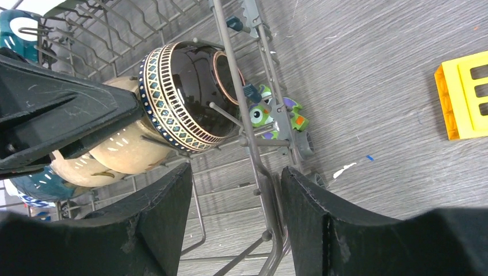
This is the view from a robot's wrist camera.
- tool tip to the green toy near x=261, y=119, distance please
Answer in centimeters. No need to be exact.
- 15 centimeters
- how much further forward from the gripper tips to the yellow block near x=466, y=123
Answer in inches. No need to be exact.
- 2 inches
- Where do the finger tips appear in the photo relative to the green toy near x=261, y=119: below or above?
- below
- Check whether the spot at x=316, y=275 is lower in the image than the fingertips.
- yes
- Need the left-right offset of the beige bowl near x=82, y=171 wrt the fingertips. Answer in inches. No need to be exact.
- 7 inches to the left
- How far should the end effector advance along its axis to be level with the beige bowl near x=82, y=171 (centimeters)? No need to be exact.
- 8 centimeters
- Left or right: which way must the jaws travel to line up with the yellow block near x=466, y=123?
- right
